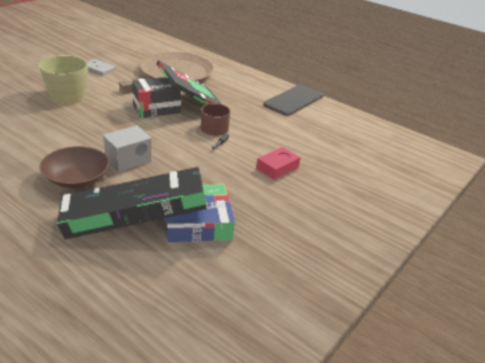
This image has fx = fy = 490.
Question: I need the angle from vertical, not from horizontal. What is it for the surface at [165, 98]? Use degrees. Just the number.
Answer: 0

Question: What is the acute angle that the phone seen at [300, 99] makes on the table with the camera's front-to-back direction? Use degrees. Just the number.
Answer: 35

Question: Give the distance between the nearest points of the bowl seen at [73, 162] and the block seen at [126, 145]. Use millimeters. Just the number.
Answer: 12

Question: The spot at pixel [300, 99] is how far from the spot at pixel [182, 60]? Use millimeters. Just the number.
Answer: 328

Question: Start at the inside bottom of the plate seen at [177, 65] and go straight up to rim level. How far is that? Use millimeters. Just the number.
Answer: 13

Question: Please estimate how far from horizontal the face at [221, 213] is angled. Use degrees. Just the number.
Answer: 0

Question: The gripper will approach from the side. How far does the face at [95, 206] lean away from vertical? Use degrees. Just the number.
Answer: 77

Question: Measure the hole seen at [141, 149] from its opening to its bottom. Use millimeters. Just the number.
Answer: 10

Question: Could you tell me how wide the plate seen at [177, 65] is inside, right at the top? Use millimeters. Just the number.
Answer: 169

